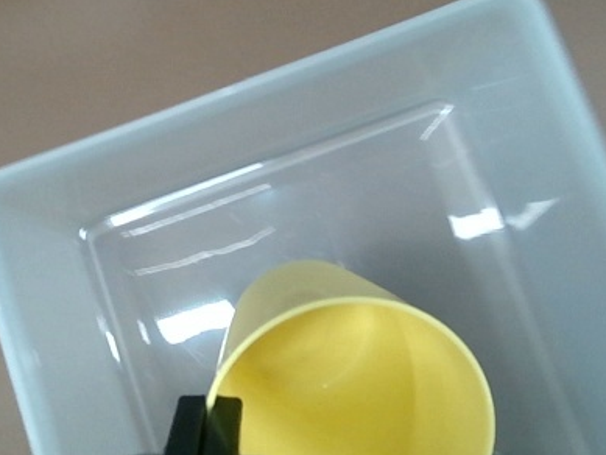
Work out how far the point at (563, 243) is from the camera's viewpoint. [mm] It's about 283 mm away.
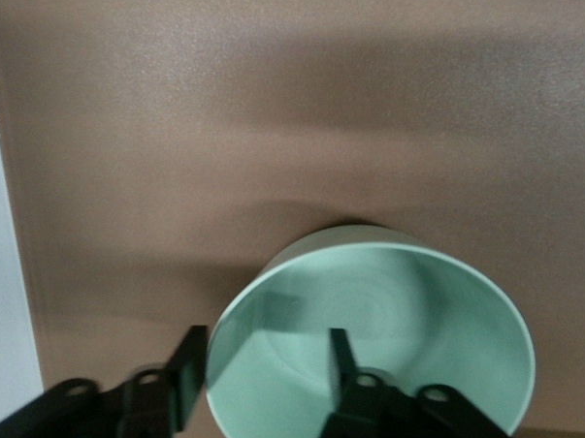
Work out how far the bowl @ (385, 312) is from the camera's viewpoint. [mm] It's about 176 mm away.
